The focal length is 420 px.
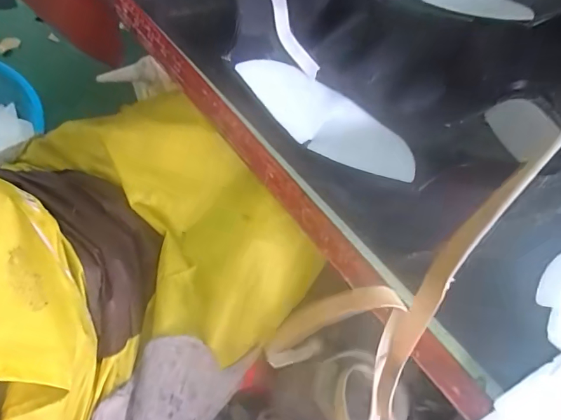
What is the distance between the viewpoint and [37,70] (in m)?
1.29

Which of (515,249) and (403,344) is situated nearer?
(403,344)

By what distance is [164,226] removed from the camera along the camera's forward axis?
40.9cm

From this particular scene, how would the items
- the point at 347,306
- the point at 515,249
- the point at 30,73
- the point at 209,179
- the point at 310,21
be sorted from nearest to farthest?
the point at 347,306
the point at 515,249
the point at 310,21
the point at 209,179
the point at 30,73

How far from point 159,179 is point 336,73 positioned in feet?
0.66

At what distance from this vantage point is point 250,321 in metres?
0.39

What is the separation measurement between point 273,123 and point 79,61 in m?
1.24

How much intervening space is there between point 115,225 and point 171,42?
19.0cm

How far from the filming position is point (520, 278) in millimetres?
321

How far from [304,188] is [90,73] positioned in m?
1.23

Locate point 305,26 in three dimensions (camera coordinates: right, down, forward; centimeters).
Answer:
(2.1, -16.1, 36.0)

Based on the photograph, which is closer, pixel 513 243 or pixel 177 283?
pixel 513 243

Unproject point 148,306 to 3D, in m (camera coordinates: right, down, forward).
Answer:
(-0.126, 0.092, 0.393)

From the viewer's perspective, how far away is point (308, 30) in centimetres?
36.2

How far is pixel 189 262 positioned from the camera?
40.5 centimetres

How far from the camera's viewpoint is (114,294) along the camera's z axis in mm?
347

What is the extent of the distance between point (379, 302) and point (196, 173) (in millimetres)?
248

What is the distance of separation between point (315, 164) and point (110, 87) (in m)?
1.21

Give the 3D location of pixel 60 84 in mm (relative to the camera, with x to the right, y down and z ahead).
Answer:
(-727, -416, 1315)

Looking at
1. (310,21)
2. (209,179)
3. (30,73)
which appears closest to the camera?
(310,21)

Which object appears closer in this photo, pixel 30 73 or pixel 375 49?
pixel 375 49

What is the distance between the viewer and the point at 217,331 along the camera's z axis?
38.3 centimetres

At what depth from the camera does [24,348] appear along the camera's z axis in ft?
0.71
